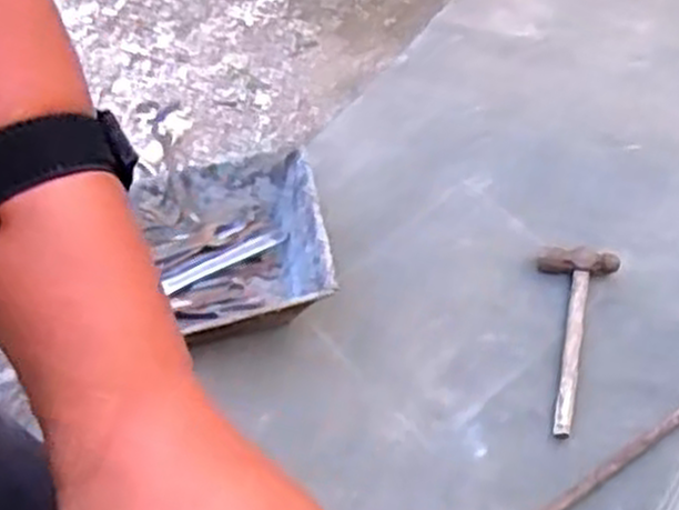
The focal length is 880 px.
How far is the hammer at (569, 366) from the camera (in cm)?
131.4
